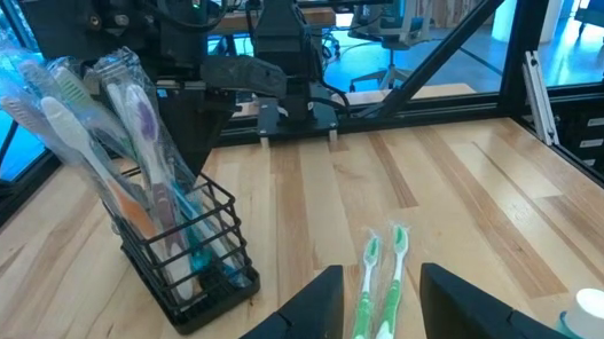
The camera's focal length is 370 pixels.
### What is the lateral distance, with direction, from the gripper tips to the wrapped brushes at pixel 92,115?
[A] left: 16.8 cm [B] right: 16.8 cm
A

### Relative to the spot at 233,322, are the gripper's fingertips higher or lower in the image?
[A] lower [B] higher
B

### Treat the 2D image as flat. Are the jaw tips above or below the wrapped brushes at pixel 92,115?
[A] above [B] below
B

